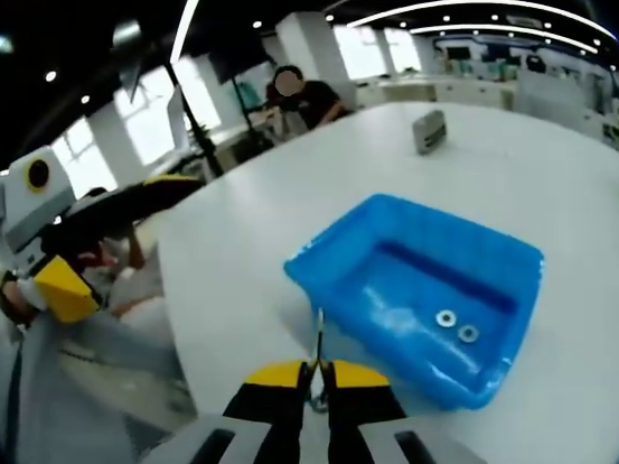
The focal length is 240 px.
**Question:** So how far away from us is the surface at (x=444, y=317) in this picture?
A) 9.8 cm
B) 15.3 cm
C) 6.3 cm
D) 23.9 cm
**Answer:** B)

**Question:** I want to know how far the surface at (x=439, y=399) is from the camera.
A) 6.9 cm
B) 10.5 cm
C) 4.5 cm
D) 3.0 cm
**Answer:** B)

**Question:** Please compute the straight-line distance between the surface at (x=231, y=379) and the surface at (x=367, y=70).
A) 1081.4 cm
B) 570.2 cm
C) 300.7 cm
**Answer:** B)

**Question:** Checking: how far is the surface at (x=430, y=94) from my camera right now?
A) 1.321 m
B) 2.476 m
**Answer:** B)

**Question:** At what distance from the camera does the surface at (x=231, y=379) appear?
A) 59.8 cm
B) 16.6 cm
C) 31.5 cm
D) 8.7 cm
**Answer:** B)

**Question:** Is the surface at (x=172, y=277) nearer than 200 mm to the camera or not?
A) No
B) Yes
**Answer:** A)

